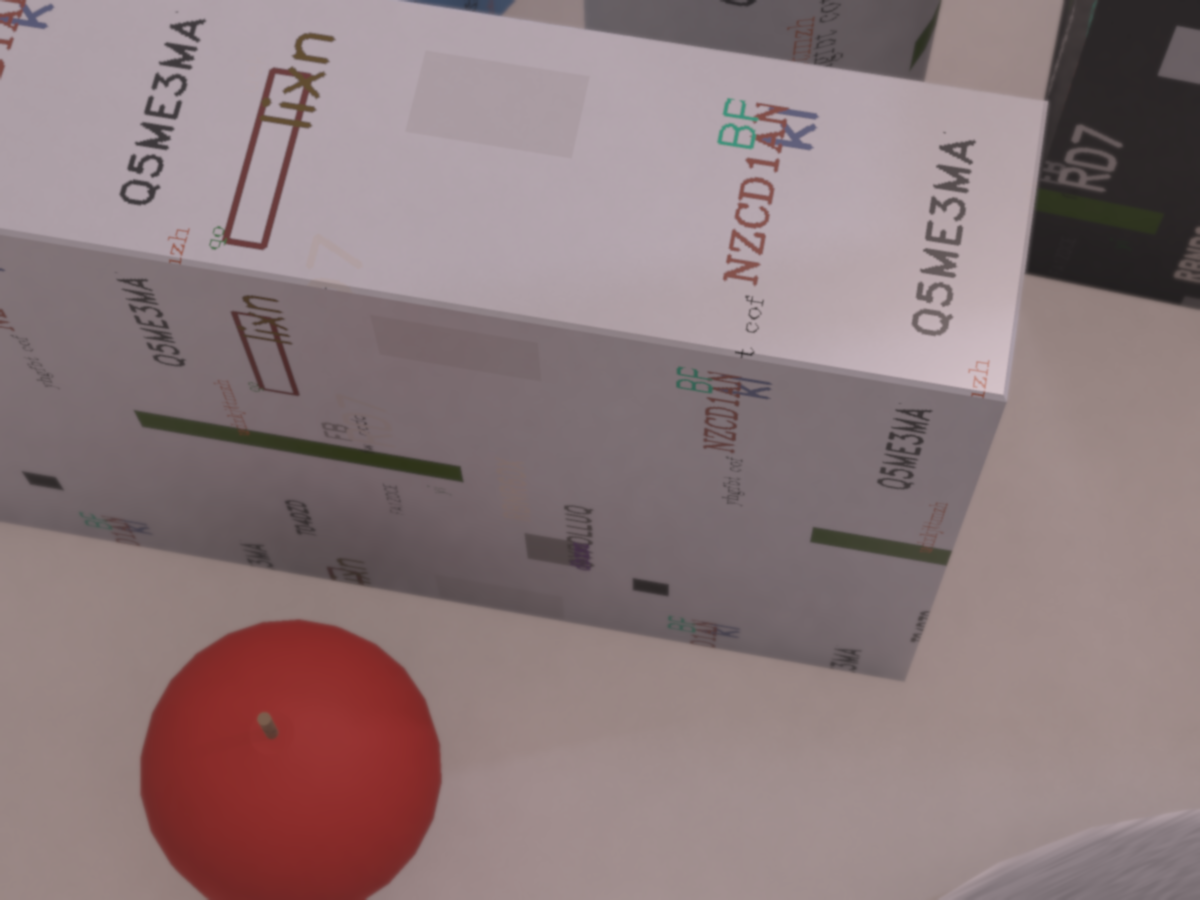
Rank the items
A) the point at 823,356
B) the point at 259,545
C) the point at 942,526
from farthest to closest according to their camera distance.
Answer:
the point at 259,545
the point at 942,526
the point at 823,356

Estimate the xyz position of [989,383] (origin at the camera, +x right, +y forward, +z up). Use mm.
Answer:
(61, 368, 10)

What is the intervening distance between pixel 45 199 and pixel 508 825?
7.18 inches

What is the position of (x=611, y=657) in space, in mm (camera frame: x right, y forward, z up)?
(2, 514, -45)

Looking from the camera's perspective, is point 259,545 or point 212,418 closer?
point 212,418

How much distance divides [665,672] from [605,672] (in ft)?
0.04

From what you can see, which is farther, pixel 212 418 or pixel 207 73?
pixel 212 418

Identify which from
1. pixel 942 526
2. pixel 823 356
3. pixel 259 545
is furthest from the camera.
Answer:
pixel 259 545

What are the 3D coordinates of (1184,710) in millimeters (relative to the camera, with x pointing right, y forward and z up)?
(125, 508, -56)

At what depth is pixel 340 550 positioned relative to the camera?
50.0 cm

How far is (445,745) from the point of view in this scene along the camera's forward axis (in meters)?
0.51

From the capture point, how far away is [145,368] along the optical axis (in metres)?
0.42

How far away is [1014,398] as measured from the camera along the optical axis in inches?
21.08

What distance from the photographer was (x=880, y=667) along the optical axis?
504 millimetres

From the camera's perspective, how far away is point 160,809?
45.9cm

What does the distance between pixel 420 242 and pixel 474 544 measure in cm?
11.4

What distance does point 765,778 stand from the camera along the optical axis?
1.652ft

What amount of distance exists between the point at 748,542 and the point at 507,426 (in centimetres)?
5.9

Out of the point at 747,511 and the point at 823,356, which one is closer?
the point at 823,356

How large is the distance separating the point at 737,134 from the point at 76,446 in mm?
161

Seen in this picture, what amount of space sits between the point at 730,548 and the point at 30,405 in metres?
0.14

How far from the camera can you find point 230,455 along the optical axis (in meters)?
0.46

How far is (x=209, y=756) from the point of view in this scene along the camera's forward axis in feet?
1.48
